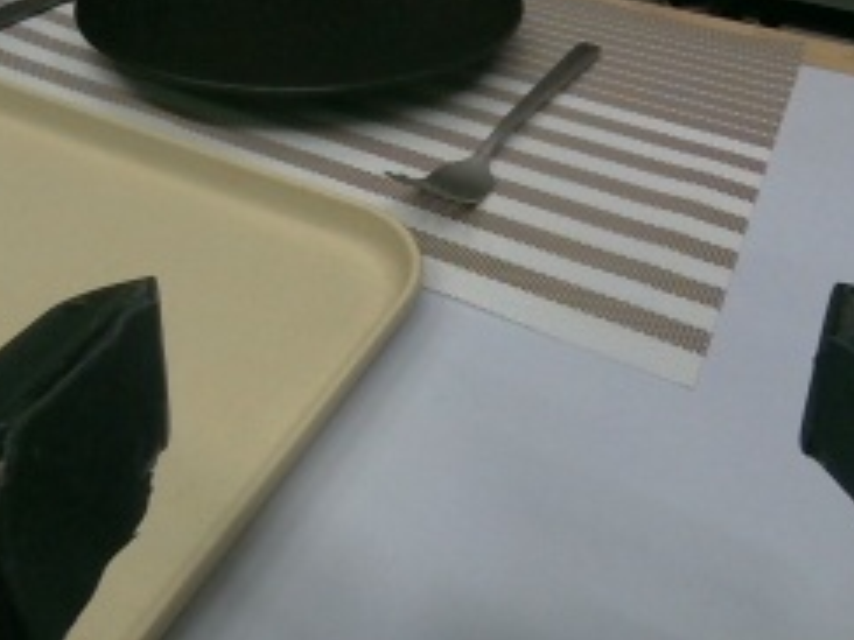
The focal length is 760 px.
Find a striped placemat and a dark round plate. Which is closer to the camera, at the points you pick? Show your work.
Striped placemat: at (596, 246), depth ≈ 25.7 cm
Dark round plate: at (278, 8), depth ≈ 38.3 cm
Comparison: 25.7 < 38.3
Closer to the camera: striped placemat
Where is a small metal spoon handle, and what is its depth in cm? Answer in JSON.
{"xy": [582, 57], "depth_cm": 36.6}
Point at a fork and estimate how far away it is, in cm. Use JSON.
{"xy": [456, 183], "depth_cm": 28.1}
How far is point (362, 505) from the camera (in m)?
0.18
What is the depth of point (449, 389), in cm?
20.8
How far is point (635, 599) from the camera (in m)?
0.16
